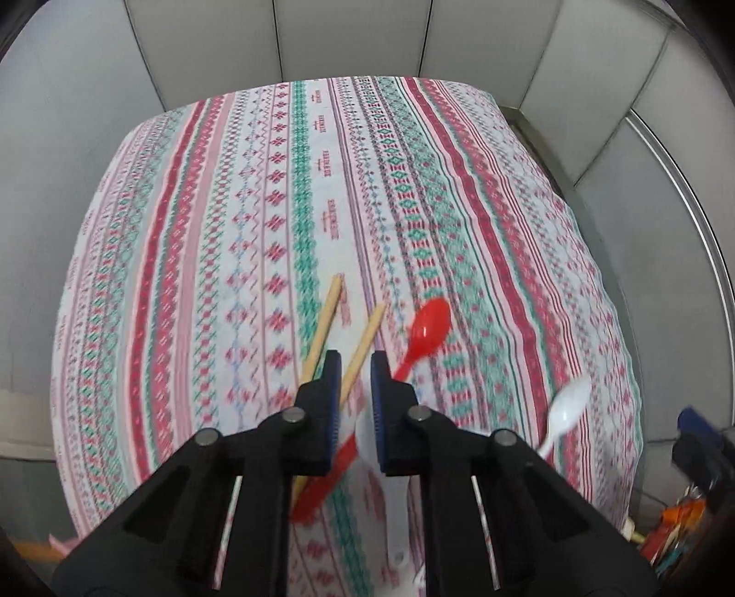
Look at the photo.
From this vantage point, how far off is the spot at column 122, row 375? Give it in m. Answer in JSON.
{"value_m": 0.166}

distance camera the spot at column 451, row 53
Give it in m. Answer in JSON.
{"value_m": 0.567}

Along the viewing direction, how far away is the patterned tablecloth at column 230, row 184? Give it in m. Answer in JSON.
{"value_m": 0.246}

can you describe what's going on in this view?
a dark two-fingered gripper is reaching over a surface covered with a patterned cloth. a few utensils are lying on the cloth, some white, one red and a couple of thin tan sticks. grey panels surround the far side, and there's some colourful clutter at the lower right.

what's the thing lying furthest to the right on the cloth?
it's a white spoon.

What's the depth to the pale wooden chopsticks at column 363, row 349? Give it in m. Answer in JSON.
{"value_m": 0.186}

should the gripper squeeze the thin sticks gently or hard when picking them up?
gently

